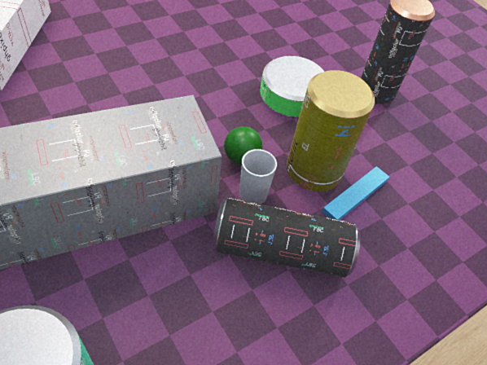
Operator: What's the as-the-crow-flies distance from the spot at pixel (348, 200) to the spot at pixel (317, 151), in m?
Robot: 0.077
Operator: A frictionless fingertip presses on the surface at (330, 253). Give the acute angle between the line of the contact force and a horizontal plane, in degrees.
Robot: 43
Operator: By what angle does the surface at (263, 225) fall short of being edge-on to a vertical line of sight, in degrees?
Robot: 73
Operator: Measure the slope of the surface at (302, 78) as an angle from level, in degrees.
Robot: 0
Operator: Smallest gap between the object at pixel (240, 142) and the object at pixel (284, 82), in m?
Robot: 0.067
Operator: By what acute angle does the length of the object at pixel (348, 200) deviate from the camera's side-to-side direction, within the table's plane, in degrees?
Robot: 42
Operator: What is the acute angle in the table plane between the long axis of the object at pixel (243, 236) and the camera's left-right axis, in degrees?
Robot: 10
